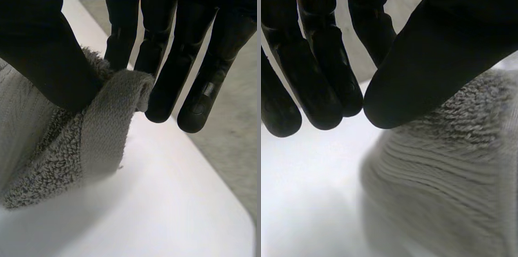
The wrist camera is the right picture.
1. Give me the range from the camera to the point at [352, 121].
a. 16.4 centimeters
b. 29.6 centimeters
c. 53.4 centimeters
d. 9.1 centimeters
c
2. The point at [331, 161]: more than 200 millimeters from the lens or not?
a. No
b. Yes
b
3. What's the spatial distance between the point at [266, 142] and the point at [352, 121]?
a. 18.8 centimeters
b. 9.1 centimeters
a
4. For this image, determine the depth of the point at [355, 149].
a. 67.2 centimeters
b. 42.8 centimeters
b
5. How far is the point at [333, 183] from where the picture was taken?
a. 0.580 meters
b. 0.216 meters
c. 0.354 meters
c
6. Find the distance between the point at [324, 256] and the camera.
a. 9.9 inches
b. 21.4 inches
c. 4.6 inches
a
